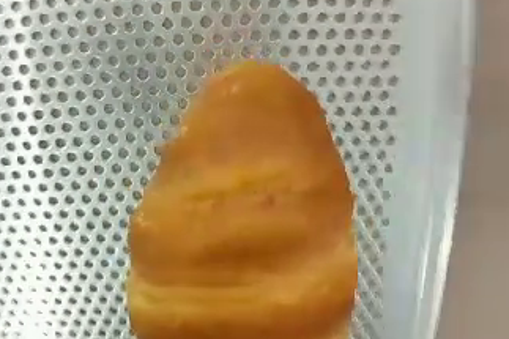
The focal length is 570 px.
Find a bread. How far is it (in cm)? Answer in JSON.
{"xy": [243, 260], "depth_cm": 9.9}
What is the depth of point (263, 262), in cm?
10.0
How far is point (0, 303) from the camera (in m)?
0.28
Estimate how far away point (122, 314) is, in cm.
28.8
